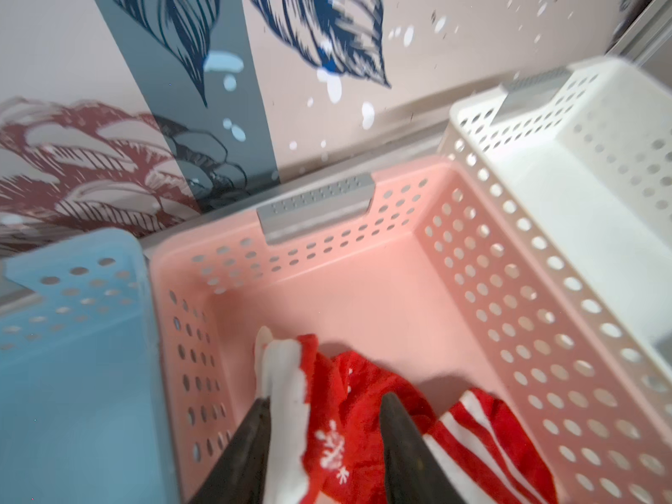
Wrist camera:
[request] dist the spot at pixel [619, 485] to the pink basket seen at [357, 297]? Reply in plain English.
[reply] It comes to 7.0 in.
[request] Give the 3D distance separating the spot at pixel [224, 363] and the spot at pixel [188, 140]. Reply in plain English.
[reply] approx 6.8 in
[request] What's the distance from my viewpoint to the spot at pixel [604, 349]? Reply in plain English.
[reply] That's 6.2 in.
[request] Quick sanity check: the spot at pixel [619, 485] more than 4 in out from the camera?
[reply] yes
